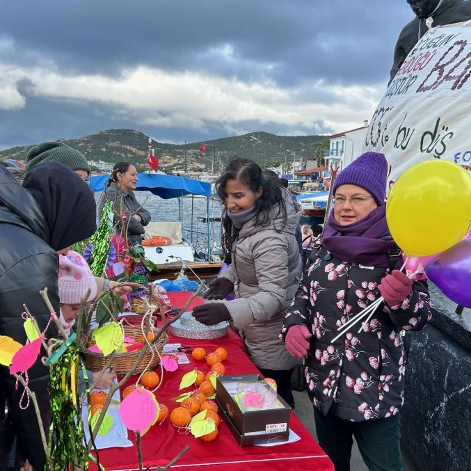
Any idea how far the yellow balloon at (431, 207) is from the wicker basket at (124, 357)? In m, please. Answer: approx. 1.099 metres
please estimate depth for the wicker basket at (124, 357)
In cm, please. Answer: approx. 168.8 centimetres
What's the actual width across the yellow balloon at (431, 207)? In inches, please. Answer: approx. 9.1 inches
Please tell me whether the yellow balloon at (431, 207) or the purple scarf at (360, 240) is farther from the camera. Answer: the purple scarf
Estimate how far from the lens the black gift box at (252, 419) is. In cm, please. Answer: approx. 135.6 centimetres
